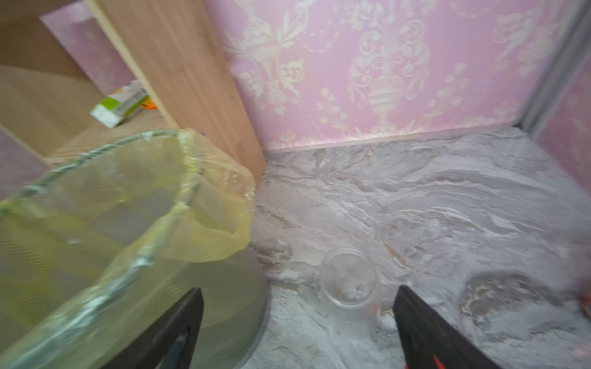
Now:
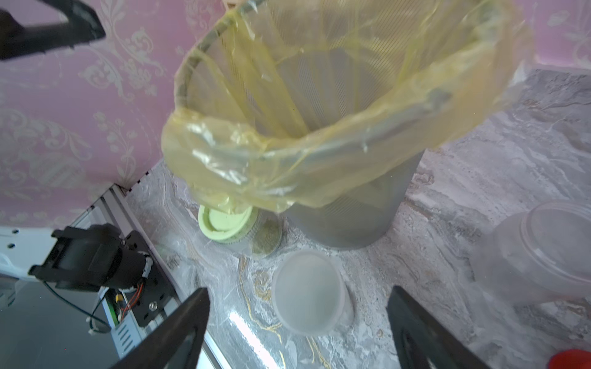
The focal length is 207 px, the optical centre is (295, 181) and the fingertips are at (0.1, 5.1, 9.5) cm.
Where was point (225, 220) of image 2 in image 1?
out of view
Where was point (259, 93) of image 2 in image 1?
[69, 260]
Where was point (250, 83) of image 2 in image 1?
[49, 255]
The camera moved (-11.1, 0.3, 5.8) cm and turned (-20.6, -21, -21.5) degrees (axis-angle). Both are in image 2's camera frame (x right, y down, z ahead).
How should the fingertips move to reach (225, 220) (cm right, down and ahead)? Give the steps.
In image 1: out of view, so can't triangulate
Estimated depth ≈ 26.5 cm
Right of the camera ≈ -9.0 cm
Down from the camera ≈ 4.7 cm
Offset = (right, down, depth) − fingertips = (-9.0, 4.7, 26.5) − (0.1, 5.1, 9.5) = (-9.1, -0.4, 17.0) cm
Between the fingers? no
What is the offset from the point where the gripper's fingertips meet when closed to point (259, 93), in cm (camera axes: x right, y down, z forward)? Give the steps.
In image 1: (69, 260)
Lens distortion: small
With the camera's turn undone = (69, 260) rotated by (20.6, 21, 21.5) degrees = (194, 120)
Disparity in x = 194 − 259 = -65 px
Pixels from centre = 194 − 295 = -101 px
Depth = (focal length × move right − pixels from centre × move ahead) ÷ disparity = (207 × (-11.1) − (-101) × 5.8) ÷ (-65) = (-2297.7 − (-585.8)) ÷ (-65) = -1711.9 ÷ (-65) = 26.3 cm
Right of the camera ≈ -4.7 cm
Down from the camera ≈ -10.3 cm
Offset = (right, down, depth) − fingertips = (-4.7, -10.3, 26.3) − (0.1, 5.1, 9.5) = (-4.8, -15.4, 16.8) cm
Between the fingers? no
